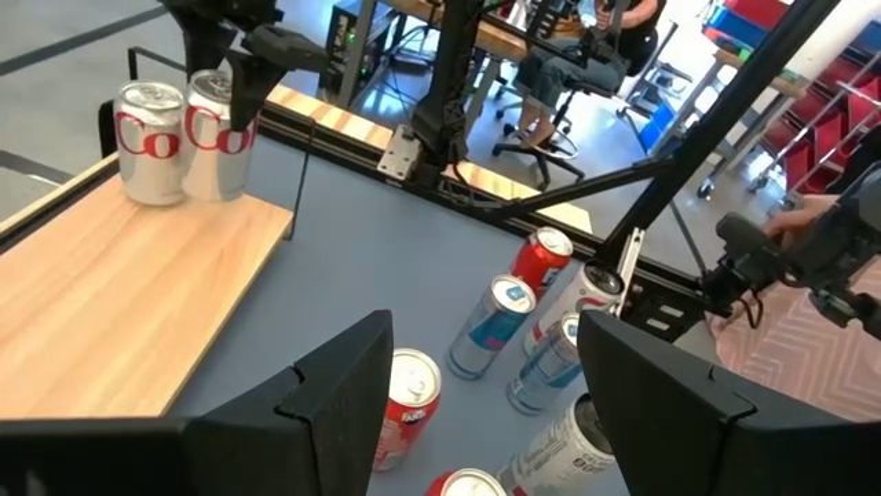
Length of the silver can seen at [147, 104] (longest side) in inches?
In real life, the silver can seen at [147, 104] is about 5 in long.

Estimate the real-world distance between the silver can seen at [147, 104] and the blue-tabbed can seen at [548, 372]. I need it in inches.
Measured in 3D, the distance from the silver can seen at [147, 104] to the blue-tabbed can seen at [548, 372] is 20 in.

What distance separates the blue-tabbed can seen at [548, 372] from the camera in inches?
The estimated depth of the blue-tabbed can seen at [548, 372] from the camera is 20 in.

